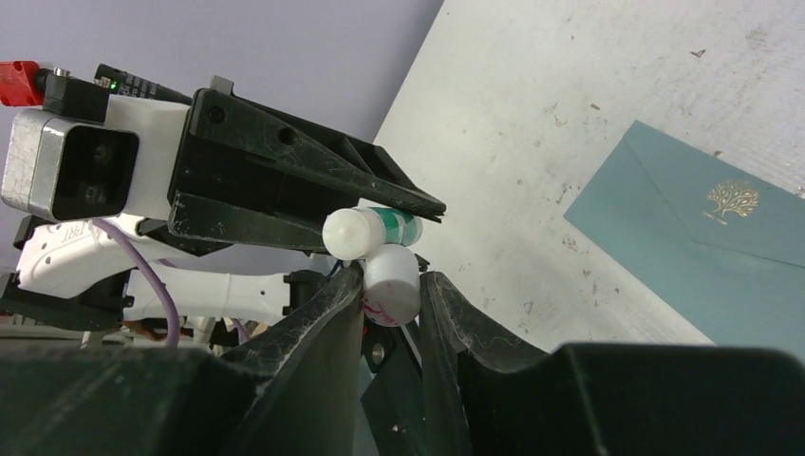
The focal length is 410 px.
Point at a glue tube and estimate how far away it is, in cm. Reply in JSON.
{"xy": [392, 301], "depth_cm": 13.1}
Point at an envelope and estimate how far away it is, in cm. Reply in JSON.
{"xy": [697, 225], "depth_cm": 31.9}
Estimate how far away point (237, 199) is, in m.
0.200
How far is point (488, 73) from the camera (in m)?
0.562
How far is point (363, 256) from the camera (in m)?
0.147
